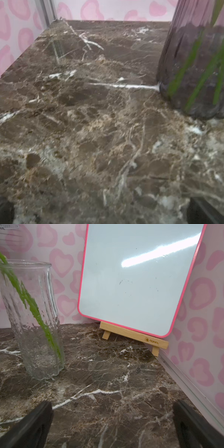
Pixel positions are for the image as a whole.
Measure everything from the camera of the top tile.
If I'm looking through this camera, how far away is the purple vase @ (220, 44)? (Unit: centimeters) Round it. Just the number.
16
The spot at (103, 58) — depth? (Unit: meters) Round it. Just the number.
0.31
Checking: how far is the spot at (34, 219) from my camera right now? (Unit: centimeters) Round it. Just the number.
16
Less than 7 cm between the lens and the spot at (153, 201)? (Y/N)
N
